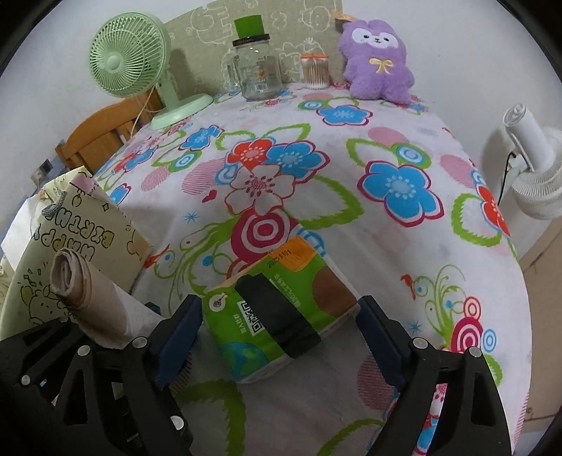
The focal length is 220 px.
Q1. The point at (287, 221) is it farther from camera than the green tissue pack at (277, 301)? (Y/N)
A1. Y

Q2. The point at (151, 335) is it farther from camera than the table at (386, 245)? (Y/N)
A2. N

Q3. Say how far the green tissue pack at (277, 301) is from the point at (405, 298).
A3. around 8 cm

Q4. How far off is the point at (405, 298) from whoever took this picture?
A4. around 11 cm

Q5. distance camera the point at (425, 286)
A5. around 11 cm

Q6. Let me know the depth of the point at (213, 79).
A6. around 45 cm

